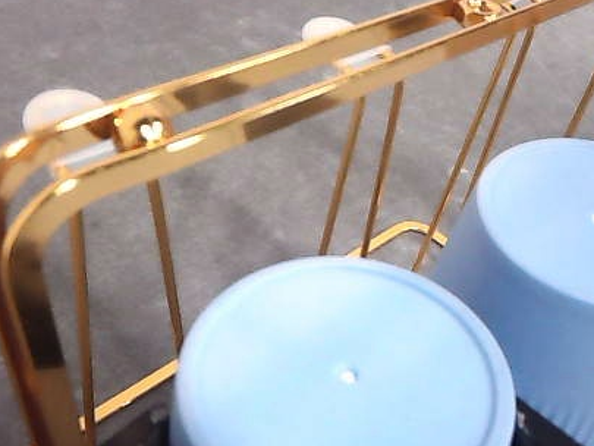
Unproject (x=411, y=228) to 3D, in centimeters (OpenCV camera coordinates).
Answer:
(6.2, 0.3, 35.7)

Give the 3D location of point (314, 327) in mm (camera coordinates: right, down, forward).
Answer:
(3, 18, 116)

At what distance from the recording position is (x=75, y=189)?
9.9 cm

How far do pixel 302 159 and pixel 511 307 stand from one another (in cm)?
25.9

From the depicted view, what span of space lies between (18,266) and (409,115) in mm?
367

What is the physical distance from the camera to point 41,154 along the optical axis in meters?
0.10

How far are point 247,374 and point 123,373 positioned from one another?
181mm

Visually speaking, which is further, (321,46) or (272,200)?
(272,200)

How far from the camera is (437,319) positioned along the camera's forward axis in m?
0.12

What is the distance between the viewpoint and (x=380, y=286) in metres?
0.12

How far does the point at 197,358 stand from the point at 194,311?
0.19 metres

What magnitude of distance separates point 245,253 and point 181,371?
22.3cm

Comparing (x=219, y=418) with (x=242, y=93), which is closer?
(x=219, y=418)

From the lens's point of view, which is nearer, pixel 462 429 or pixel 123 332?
pixel 462 429

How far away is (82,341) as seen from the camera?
17.3 centimetres

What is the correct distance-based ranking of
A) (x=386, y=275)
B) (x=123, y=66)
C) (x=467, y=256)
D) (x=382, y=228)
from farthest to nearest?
(x=123, y=66) > (x=382, y=228) > (x=467, y=256) > (x=386, y=275)

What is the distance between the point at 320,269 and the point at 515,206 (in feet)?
0.17

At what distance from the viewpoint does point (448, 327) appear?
0.12m

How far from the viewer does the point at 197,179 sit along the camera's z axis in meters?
0.36

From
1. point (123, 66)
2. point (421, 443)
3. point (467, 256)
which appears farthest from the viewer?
point (123, 66)

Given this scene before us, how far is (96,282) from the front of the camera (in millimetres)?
305

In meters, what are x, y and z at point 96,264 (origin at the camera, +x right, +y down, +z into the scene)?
(-0.092, 0.019, 0.312)

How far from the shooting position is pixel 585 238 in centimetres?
14.4
